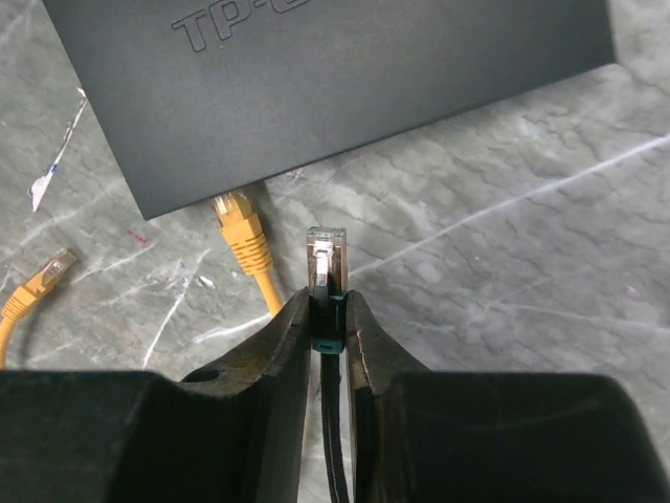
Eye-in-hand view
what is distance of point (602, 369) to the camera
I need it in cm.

The camera is 16.3 cm from point (602, 369).

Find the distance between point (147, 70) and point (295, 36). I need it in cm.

Around 5.1 cm.

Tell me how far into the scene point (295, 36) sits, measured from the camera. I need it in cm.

The depth is 12.2 cm.

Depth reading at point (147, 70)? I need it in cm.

13.3 cm, roughly.

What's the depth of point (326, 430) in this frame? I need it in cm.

That's 15.1 cm.

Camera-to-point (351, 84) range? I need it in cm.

The camera is 12.3 cm from point (351, 84).

